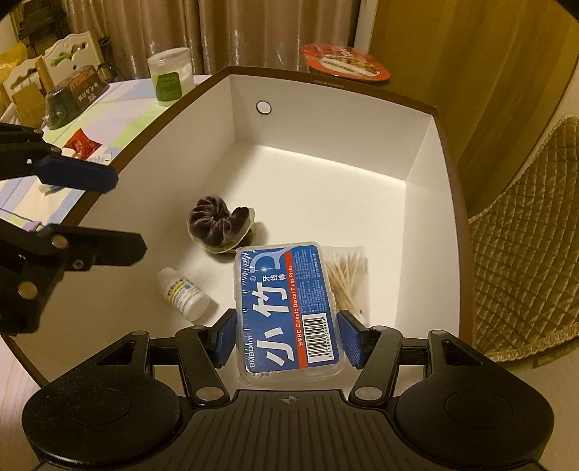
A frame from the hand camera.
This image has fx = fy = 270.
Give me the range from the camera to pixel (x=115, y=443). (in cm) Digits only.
3.4
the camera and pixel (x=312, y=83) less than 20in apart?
Yes
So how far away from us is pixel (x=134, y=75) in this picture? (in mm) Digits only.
1248
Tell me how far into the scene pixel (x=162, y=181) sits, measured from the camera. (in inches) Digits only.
8.8
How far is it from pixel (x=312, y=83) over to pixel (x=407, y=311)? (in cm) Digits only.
24.5
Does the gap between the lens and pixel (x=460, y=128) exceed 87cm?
No
